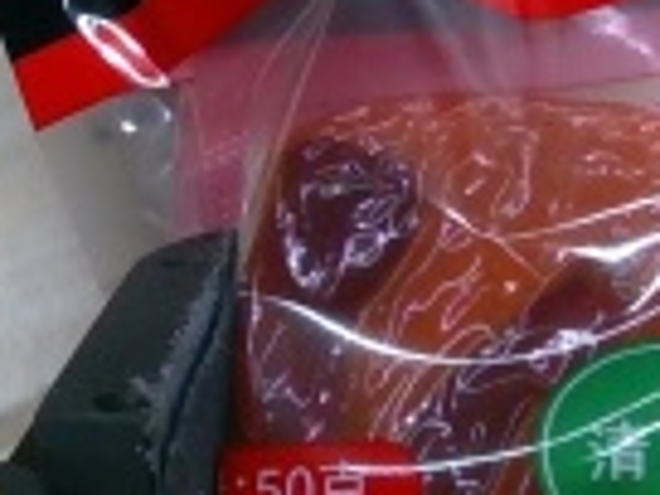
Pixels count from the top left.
Relative to the camera, the surface at (x=143, y=177) sits at a depth of 0.097 m.
Relative to the camera, the surface at (x=618, y=177) sits at a depth of 0.082 m.
Relative to the camera, the red sauce packet at (x=478, y=303) sits at a depth of 0.081 m.
Relative to the camera, the surface at (x=628, y=342) sits at a depth of 0.077 m.
Relative to the camera, the surface at (x=283, y=439) sits at a depth of 0.082 m.
Relative to the camera, the surface at (x=274, y=264) sits at a depth of 0.087 m.
Measured from the camera, the surface at (x=444, y=317) is 0.081 m away.
